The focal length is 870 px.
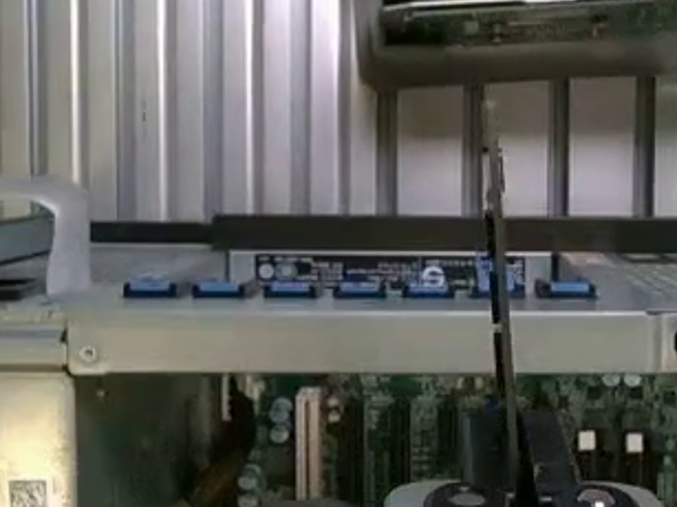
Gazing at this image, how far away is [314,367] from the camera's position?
0.236m

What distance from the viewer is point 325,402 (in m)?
0.389

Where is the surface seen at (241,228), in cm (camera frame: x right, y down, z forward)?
(-4.2, -1.2, 39.4)

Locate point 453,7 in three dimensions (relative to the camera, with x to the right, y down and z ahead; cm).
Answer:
(4.2, -9.0, 31.0)

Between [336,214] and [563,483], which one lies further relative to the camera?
[336,214]

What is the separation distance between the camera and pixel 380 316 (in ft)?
0.766

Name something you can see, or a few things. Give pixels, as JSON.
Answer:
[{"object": "computer case", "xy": [402, 298]}, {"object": "ram", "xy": [497, 265]}]

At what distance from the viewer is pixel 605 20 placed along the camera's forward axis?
320 millimetres

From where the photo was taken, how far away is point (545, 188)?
392mm

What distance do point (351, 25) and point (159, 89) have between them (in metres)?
0.092

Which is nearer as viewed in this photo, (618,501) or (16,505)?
(618,501)

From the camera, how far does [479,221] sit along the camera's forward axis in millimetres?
384

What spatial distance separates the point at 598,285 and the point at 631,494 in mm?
167

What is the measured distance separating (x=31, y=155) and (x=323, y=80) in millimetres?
136

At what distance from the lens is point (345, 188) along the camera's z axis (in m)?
0.401

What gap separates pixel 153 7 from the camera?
400mm

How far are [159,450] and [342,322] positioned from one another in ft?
0.410

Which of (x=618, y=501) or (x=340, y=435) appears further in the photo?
(x=340, y=435)
